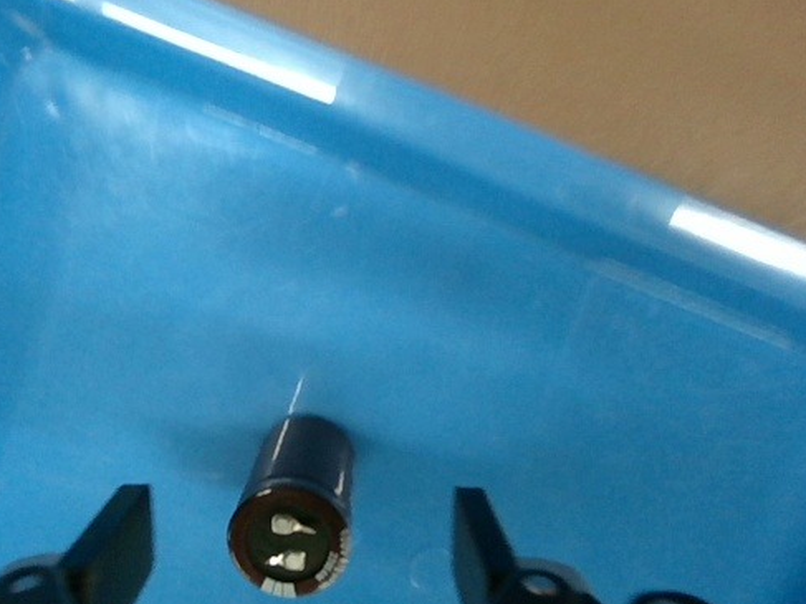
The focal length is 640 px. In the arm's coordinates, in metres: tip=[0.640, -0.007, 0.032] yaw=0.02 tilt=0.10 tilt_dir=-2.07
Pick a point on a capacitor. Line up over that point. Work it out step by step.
Capacitor: pixel (290, 525)
Spot straight below the gripper: (300, 534)
Error right in the image: about -0.001 m
Error up in the image: about 0.008 m
Image right, in the arm's axes = (cos(yaw), sin(yaw)) = (cos(0.02), sin(0.02)) = (1.000, 0.020)
Image up, in the arm's axes = (-sin(yaw), cos(yaw)) = (-0.020, 1.000)
Move = error right * image right + error up * image up = -0.001 * (1.000, 0.020) + 0.008 * (-0.020, 1.000) = (-0.001, 0.008) m
Goal = tip + move = (0.640, -0.007) + (-0.001, 0.008) = (0.639, 0.001) m
Length of the move = sqrt((-0.001)^2 + 0.008^2) = 0.008 m
Already lined up (within 0.02 m)? 0.008 < 0.02, so yes
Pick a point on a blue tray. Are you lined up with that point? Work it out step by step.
Blue tray: pixel (124, 217)
Spot straight below the gripper: (300, 534)
Error right in the image: about -0.053 m
Error up in the image: about 0.079 m
Image right, in the arm's axes = (cos(yaw), sin(yaw)) = (cos(0.02), sin(0.02)) = (1.000, 0.020)
Image up, in the arm's axes = (-sin(yaw), cos(yaw)) = (-0.020, 1.000)
Move = error right * image right + error up * image up = -0.053 * (1.000, 0.020) + 0.079 * (-0.020, 1.000) = (-0.055, 0.078) m
Goal = tip + move = (0.640, -0.007) + (-0.055, 0.078) = (0.585, 0.071) m
Length of the move = sqrt((-0.055)^2 + 0.078^2) = 0.095 m
Lined up (within 0.02 m)? 0.095 >= 0.02, so no
